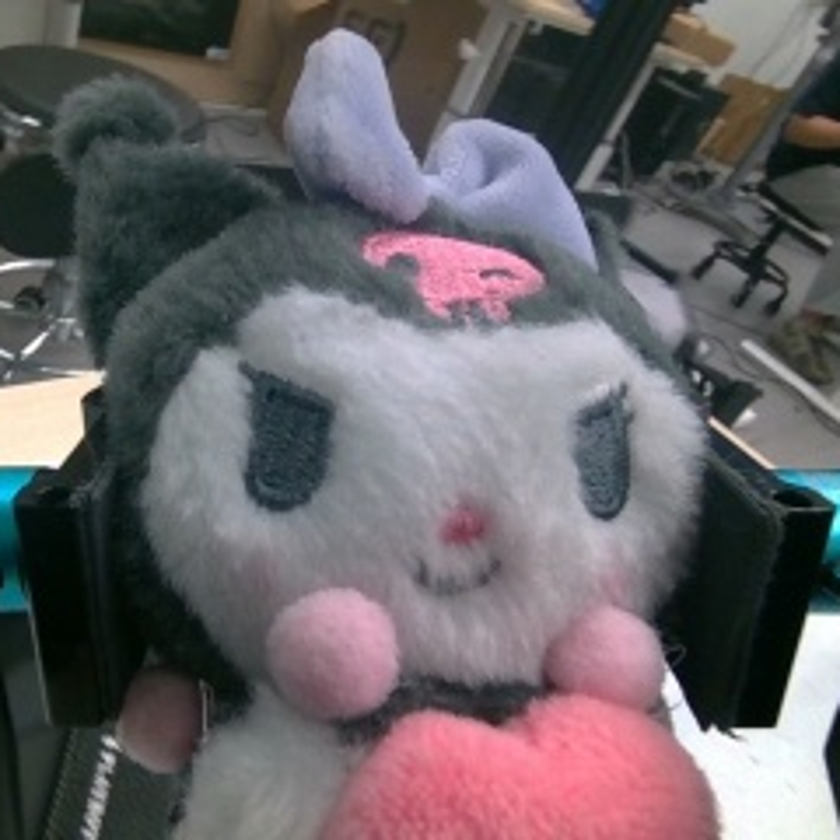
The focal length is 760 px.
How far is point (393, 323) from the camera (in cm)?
7.6
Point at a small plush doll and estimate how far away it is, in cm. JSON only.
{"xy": [407, 428], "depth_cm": 7.1}
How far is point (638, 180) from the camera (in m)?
3.592
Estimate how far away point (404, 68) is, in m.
2.367
